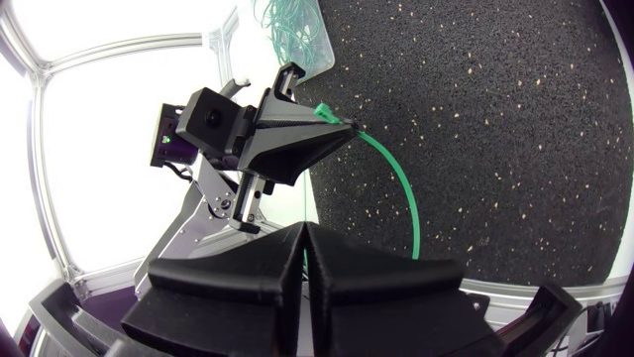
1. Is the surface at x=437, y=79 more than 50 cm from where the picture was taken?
no
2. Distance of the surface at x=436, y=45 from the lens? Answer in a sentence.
The distance between the camera and the surface at x=436, y=45 comes out to 22.0 cm.
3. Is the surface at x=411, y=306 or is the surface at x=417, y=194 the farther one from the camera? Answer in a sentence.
Out of the surface at x=411, y=306 and the surface at x=417, y=194, the one further from the camera is the surface at x=417, y=194.
